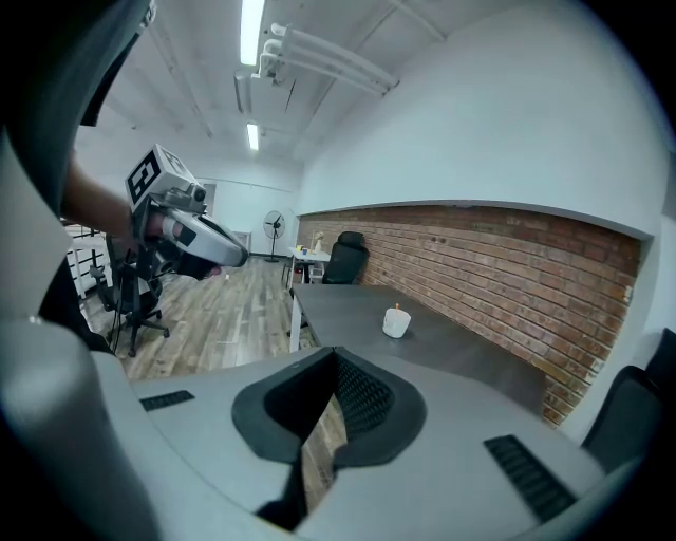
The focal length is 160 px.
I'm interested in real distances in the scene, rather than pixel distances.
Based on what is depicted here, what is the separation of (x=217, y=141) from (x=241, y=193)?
5.479 ft

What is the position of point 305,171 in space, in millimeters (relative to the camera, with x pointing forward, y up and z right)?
(3640, 2538, -830)

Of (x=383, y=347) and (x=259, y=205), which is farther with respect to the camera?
(x=259, y=205)

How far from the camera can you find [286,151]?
3.363 meters

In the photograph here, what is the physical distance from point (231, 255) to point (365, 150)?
1.802m

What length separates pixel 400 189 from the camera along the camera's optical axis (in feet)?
3.360

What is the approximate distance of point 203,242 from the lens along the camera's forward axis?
141 millimetres

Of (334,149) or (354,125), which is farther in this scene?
(334,149)

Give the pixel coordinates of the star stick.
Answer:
(397, 306)

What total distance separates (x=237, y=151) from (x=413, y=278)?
4983 millimetres

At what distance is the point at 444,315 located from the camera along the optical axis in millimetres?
842

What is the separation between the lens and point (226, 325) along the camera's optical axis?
1403 millimetres

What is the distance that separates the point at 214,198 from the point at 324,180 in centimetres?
320.7

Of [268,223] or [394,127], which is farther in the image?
[268,223]

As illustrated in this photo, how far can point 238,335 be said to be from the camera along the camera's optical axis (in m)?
1.326

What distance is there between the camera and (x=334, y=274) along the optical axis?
67.75 inches

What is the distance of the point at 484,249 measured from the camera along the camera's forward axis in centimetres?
66.1

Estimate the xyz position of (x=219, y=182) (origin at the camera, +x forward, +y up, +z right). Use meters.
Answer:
(3.294, 2.338, -3.113)
